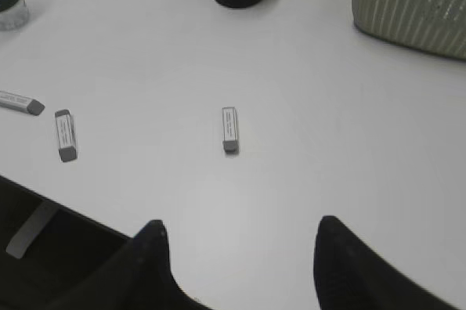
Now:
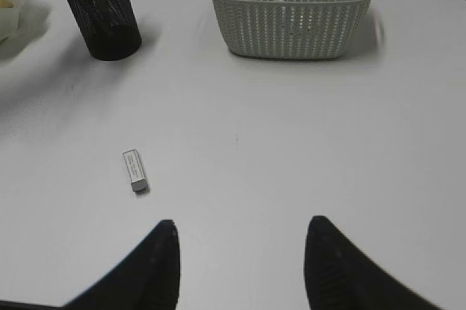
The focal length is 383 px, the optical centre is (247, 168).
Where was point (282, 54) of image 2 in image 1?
[412, 42]
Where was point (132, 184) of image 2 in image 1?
[224, 142]
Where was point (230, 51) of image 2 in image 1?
[355, 25]
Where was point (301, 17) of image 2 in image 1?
[450, 6]
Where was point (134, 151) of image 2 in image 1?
[233, 109]
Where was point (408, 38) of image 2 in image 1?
out of view
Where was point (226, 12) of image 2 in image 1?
out of view
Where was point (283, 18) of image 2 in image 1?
[428, 2]
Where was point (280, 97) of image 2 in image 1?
[397, 89]
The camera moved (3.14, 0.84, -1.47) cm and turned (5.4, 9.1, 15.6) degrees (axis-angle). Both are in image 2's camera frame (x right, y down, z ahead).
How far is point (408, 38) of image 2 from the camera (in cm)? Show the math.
Same point in image 1: out of view, so can't triangulate
Estimated depth ≈ 52.1 cm
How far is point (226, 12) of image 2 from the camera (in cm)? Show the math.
Same point in image 1: out of view, so can't triangulate
Estimated depth ≈ 46.2 cm
